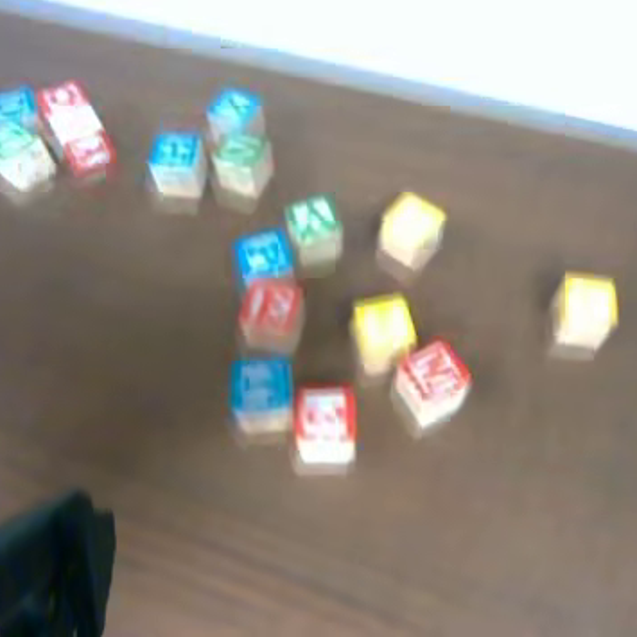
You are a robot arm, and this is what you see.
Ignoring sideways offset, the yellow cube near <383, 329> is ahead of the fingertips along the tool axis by 22.9 cm.
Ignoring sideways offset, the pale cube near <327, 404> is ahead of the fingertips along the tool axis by 18.9 cm.
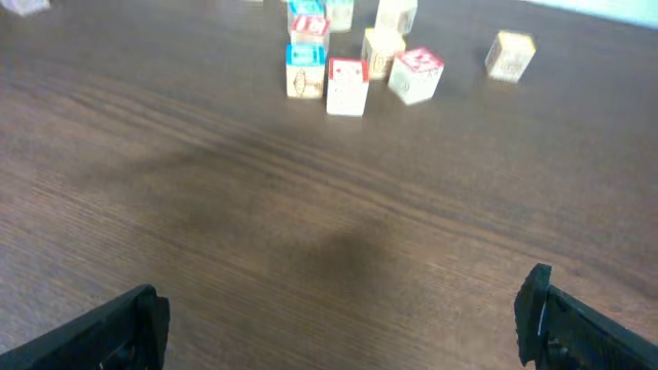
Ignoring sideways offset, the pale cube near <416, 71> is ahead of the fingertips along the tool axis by 20.9 cm.
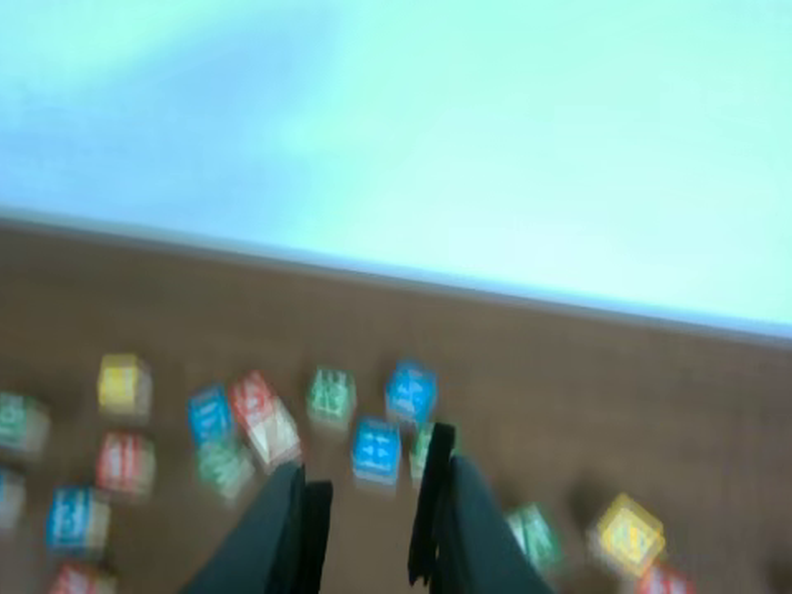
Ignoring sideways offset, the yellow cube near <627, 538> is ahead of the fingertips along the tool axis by 17.5 cm.
